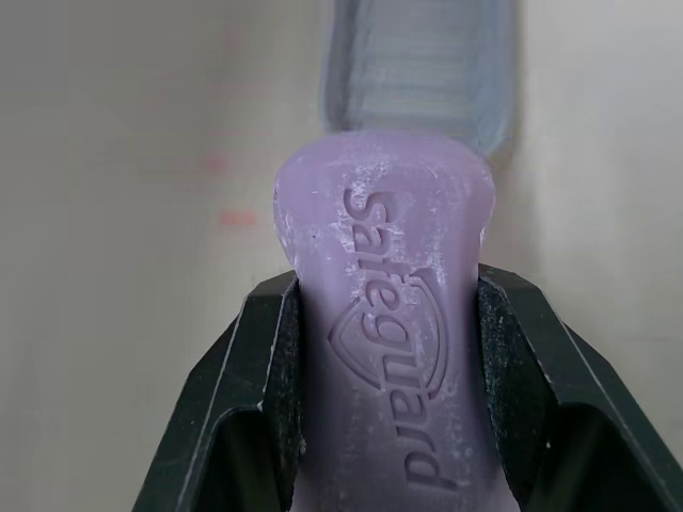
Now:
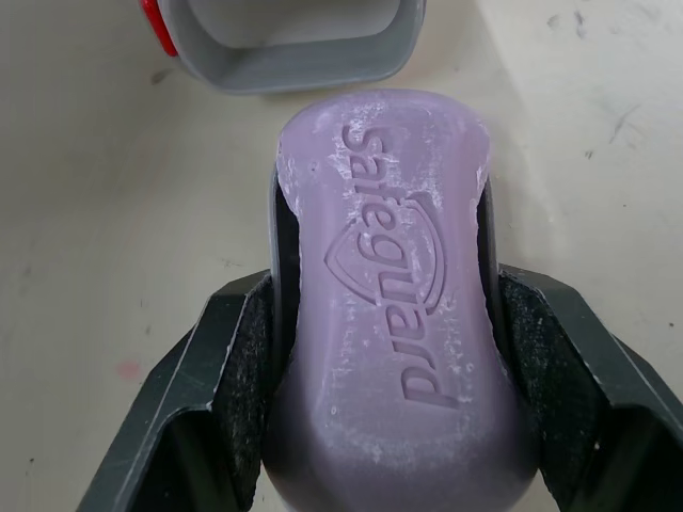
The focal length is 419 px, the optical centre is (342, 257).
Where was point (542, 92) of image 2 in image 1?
out of view
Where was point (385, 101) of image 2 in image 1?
moved
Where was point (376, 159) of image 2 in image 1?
moved
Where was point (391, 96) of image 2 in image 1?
moved
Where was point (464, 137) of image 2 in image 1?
moved
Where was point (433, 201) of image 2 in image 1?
moved
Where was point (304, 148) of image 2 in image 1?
moved
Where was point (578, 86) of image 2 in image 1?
out of view
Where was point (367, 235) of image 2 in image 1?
moved
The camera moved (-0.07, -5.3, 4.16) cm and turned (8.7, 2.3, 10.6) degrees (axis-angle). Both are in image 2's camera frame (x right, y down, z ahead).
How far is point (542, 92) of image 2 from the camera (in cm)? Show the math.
In image 1: out of view, so can't triangulate
Estimated depth ≈ 12.9 cm
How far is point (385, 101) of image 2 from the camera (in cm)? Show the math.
In image 1: it moved, so can't triangulate
Estimated depth ≈ 9.1 cm
